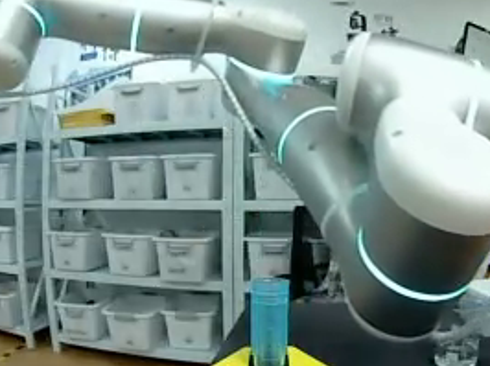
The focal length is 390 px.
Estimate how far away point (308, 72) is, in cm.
193.9
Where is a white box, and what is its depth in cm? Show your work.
Location: (192, 175)
Endpoints: (164, 176), (218, 176)
Size in pixels = 218 − 164 = 54 px
Actual size ≈ 28.8 cm
Depth = focal length × actual size ÷ size in pixels = 390 × 28.8 ÷ 54 = 208.0 cm
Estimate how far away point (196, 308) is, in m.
2.117
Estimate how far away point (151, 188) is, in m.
1.999
